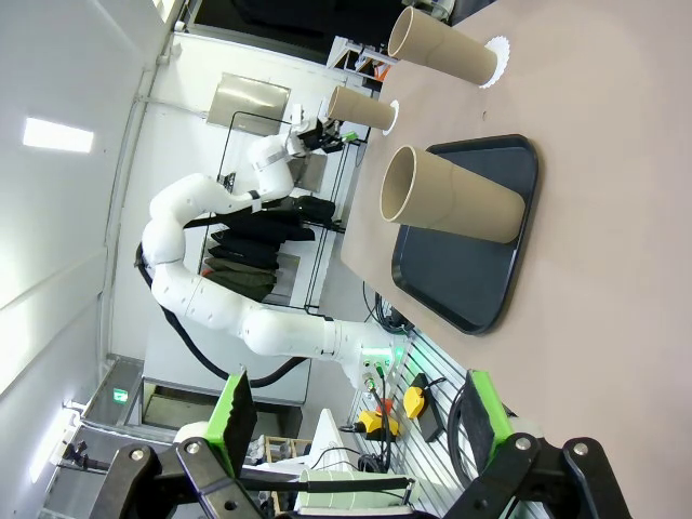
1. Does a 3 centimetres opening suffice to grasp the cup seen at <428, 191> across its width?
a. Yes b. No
b
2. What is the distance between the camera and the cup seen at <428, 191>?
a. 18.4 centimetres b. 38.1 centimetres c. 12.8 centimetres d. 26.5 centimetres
b
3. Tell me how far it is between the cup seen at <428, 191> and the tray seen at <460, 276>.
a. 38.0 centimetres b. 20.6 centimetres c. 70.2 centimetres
b
